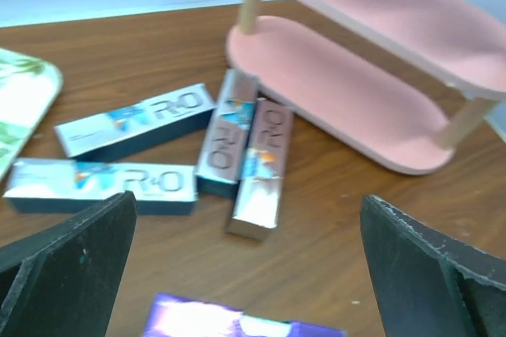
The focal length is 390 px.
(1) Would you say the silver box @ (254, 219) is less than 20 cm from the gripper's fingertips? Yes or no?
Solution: No.
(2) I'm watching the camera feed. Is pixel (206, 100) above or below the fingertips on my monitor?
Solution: In the photo, pixel (206, 100) is above the fingertips.
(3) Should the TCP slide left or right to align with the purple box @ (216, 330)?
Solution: For alignment with the purple box @ (216, 330), the direction of travel is left.
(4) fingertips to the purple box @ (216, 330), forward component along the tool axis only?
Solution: Ignoring sideways offset, the purple box @ (216, 330) is ahead of the fingertips along the approach axis by 2.4 cm.
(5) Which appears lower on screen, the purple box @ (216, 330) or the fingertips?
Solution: In the image, the purple box @ (216, 330) appears lower than the fingertips.
